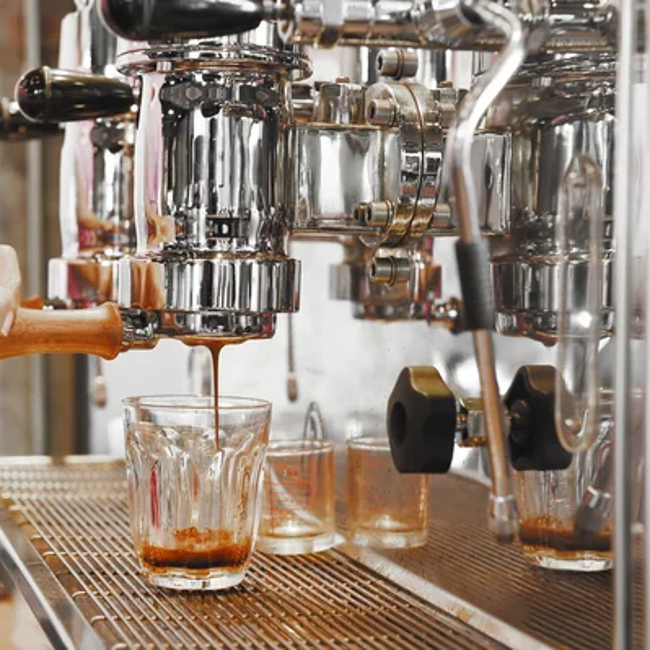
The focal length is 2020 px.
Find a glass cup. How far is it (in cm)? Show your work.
Pixel: (194, 487)
Edge pixels: (193, 588), (196, 398)
Span in the image = √((196 − 193)² + (588 − 398)²) = 190 px
Actual span ≈ 9.2 cm
Depth = focal length × actual span ÷ span in the image = 2020 × 9.2 ÷ 190 = 97.8 cm
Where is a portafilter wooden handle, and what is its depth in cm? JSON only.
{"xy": [62, 333], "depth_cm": 93.8}
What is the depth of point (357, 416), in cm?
115.8
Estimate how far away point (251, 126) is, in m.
0.935
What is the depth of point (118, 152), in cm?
125.6
